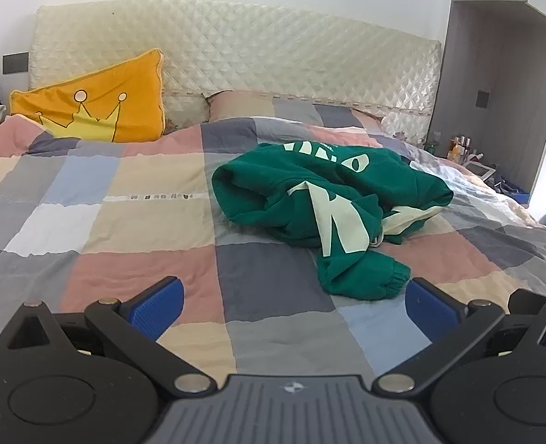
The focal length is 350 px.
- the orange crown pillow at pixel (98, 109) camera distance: 106.7 cm
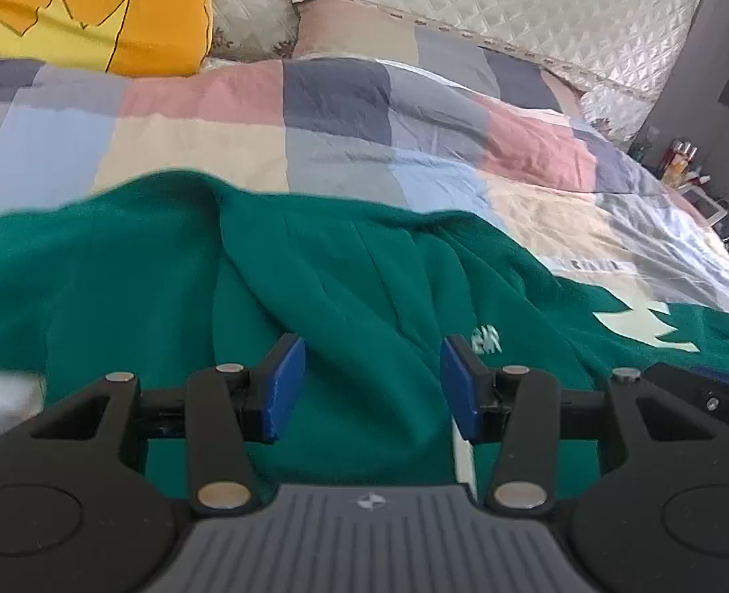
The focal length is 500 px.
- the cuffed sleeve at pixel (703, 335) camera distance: 63.8 cm
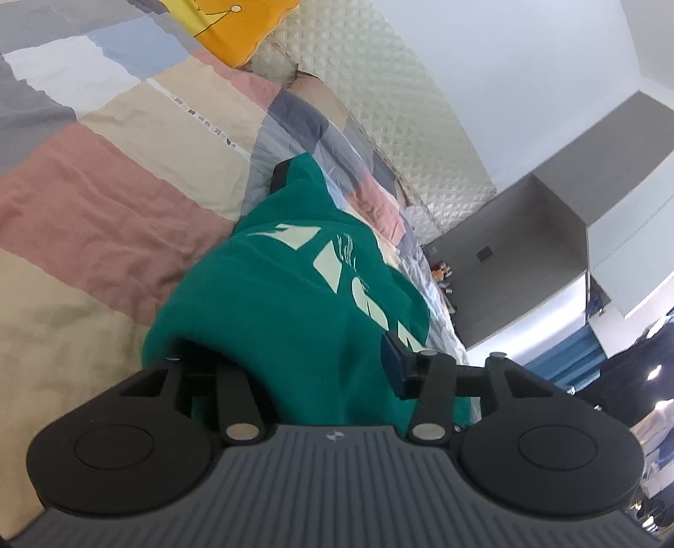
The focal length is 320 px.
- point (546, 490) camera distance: 3.6 cm
